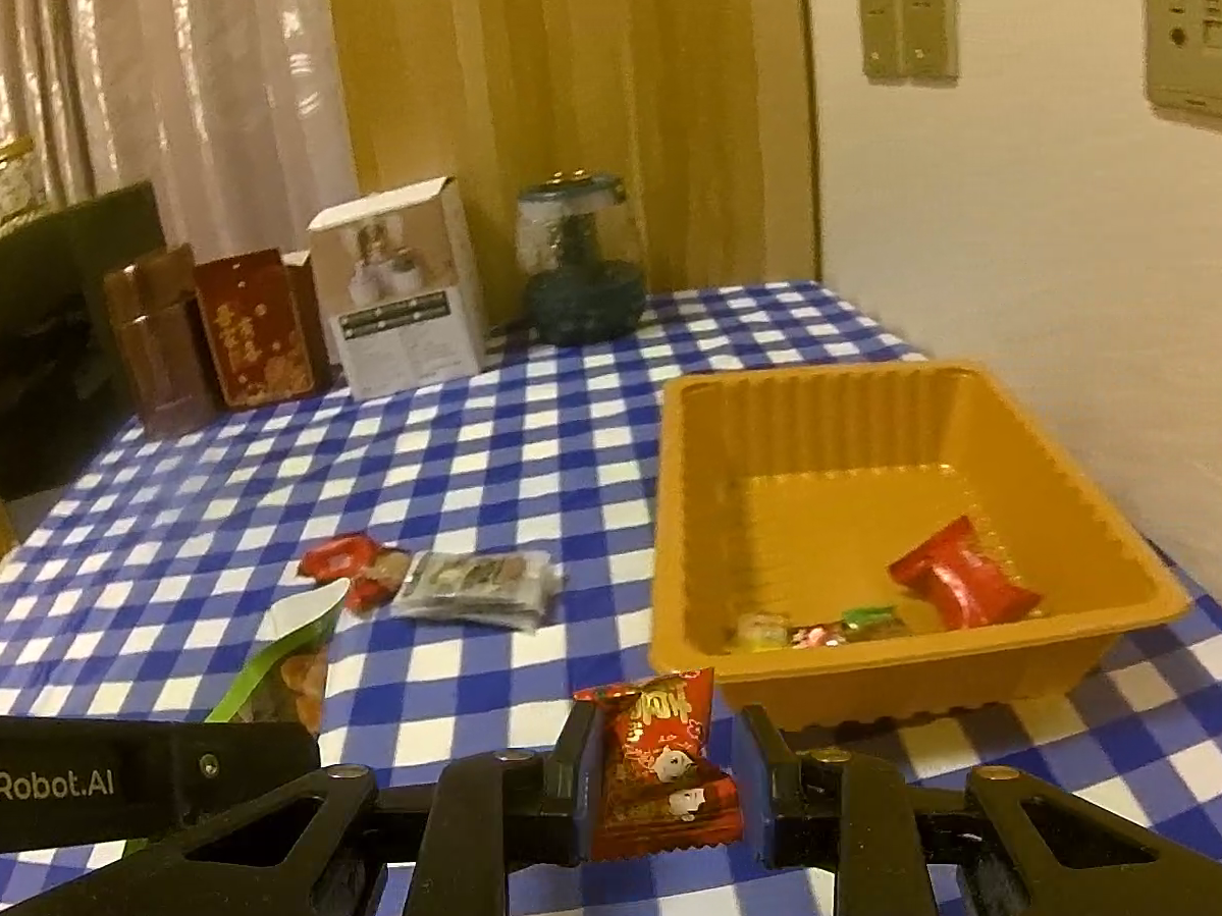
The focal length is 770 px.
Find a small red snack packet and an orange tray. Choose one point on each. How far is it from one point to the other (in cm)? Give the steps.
Small red snack packet: at (668, 798), depth ≈ 13.0 cm
Orange tray: at (798, 481), depth ≈ 48.7 cm
Gap across the image ≈ 12.0 cm
Depth gap = 48.7 - 13.0 = 35.7 cm
Straight-line distance = √(gap across the image² + depth gap²) = √(12.0² + 35.7²) = 37.7 cm
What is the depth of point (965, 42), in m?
0.450
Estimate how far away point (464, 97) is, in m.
0.685
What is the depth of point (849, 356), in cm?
65.5
